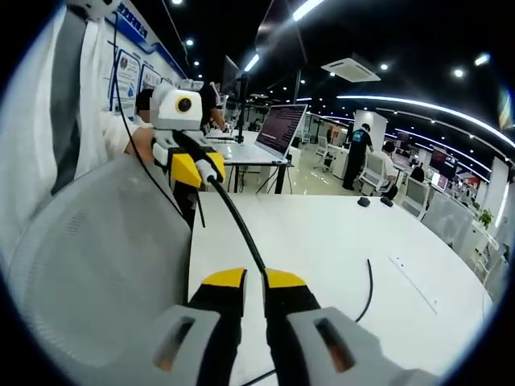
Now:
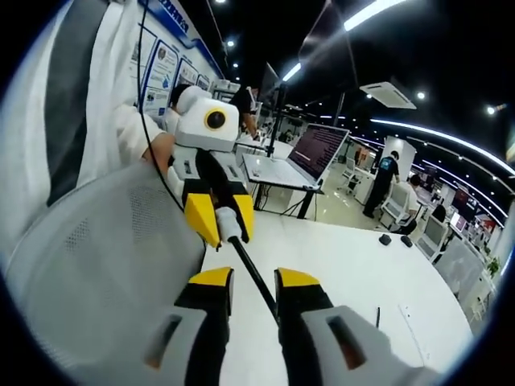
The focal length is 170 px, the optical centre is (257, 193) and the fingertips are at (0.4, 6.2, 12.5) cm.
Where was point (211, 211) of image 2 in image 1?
[192, 163]
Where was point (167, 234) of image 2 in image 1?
[154, 225]
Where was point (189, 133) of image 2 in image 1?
[165, 118]
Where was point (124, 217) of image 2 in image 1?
[115, 207]
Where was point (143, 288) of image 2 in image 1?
[139, 275]
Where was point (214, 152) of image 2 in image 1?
[186, 131]
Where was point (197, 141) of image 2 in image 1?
[171, 123]
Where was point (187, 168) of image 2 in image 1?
[168, 142]
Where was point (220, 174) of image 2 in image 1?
[193, 143]
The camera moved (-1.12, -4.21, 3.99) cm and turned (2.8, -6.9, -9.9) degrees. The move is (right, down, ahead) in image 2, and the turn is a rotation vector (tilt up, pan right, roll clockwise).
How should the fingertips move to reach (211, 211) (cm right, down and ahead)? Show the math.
In image 1: (192, 163)
Lens distortion: too large to triangulate
Depth by eye ≈ 13.9 cm
Right of the camera = (x - centre x) * depth / focal length = (211 - 257) * 13.9 / 170 = -3.8 cm
Down from the camera = (y - centre y) * depth / focal length = (211 - 193) * 13.9 / 170 = 1.5 cm
From the fingertips = (right, down, depth) - fingertips = (-3.8, 1.5, 13.9) - (0.4, 6.2, 12.5) = (-4.2, -4.7, 1.4) cm
Is that point where the fingertips would close? no
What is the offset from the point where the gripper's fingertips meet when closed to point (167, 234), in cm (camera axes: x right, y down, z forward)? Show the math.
In image 1: (154, 225)
Lens distortion: too large to triangulate
Depth by eye ≈ 27.4 cm
Right of the camera ≈ -16.4 cm
Down from the camera ≈ 7.5 cm
From the fingertips = (right, down, depth) - fingertips = (-16.4, 7.5, 27.4) - (0.4, 6.2, 12.5) = (-16.8, 1.3, 14.9) cm
Is that point where the fingertips would close? no
